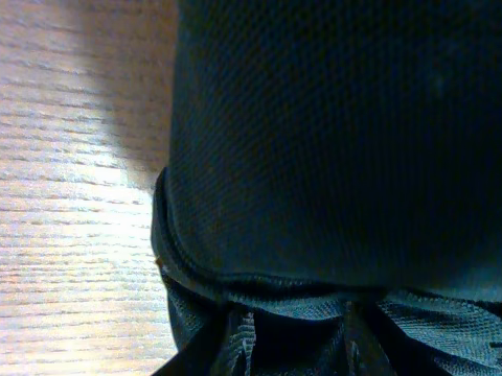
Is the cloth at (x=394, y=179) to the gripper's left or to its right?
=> The answer is right.
